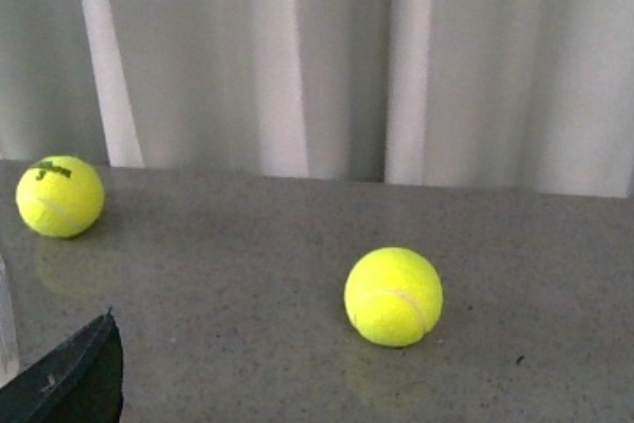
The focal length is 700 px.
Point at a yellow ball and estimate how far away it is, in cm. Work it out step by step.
Location: (392, 288)
Opposite edges: (393, 248), (393, 346)
Apparent size = 346 - 248 = 98 px
Real size ≈ 6.6 cm
Depth = focal length * real size / apparent size = 700 * 6.6 / 98 = 47.1 cm
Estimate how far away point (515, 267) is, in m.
0.571
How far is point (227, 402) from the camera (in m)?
0.445
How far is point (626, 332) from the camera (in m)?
0.505
